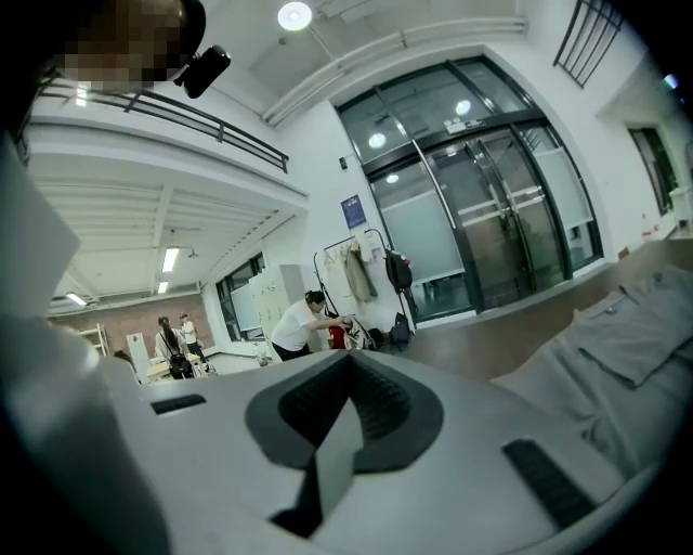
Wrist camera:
Prompt: Which is at a greater distance from the camera, pixel 316,170 or pixel 447,312? Reply in plain English.
Response: I think pixel 316,170.

Prompt: Which is at a greater distance from the camera, pixel 479,328 or pixel 375,298? Reply in plain English.
Response: I think pixel 375,298.

Prompt: what depth is pixel 416,262 at
Reply in plain English.
Response: Approximately 226 centimeters.

